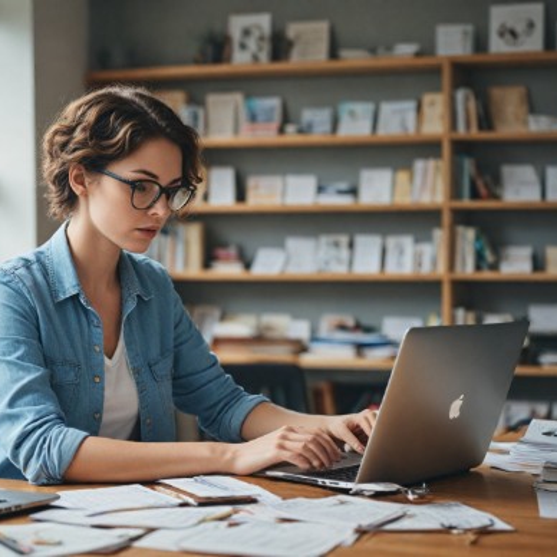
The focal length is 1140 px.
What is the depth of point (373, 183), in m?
5.273
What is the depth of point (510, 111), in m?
5.129
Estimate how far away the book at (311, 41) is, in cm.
534.0
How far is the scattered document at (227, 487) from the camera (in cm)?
178.0
